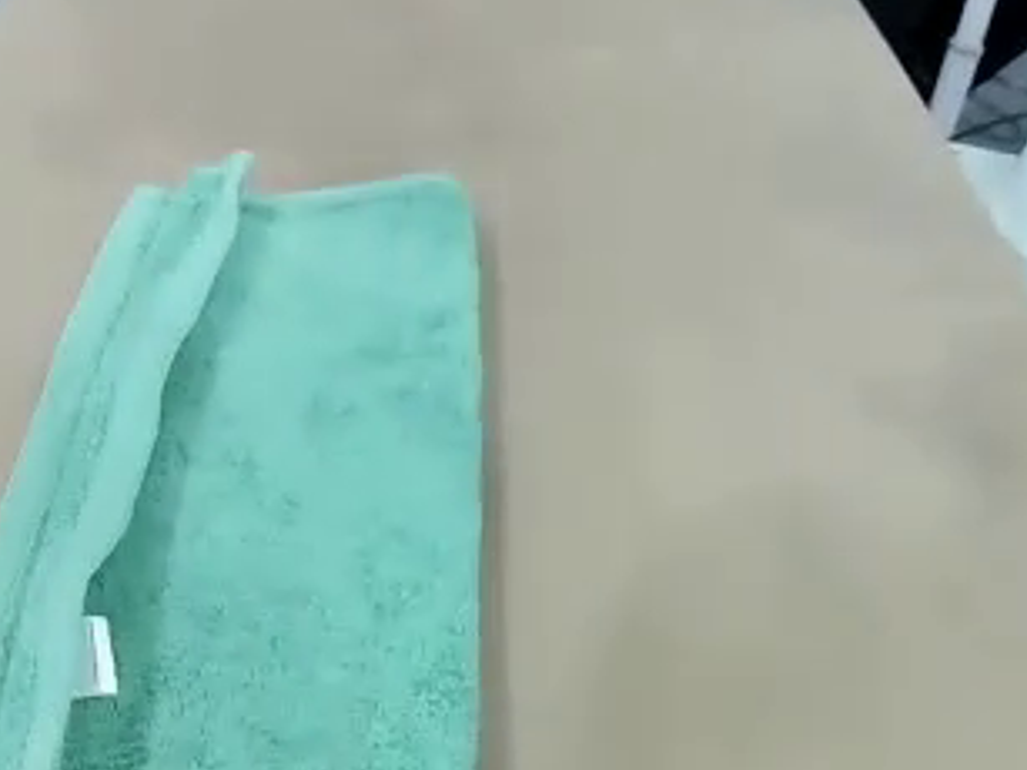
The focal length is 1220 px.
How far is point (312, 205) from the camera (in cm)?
54.5
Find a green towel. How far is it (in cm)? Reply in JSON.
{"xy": [249, 477], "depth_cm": 43.4}
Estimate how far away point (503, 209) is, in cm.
55.7
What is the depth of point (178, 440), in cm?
44.5
